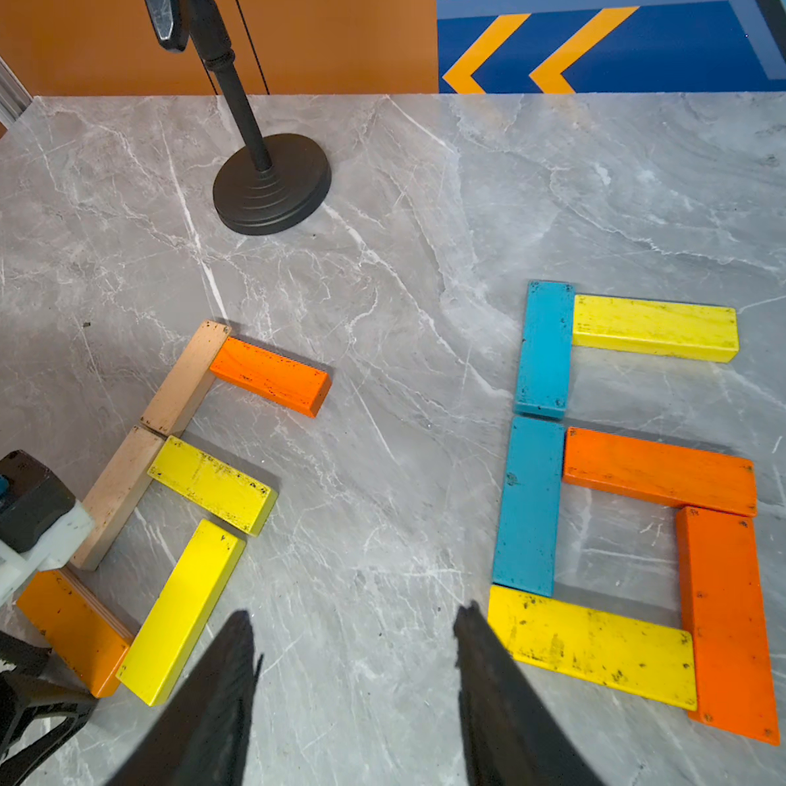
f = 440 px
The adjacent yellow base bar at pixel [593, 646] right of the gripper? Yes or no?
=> yes
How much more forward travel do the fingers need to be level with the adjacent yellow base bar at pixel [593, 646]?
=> 7.5 cm
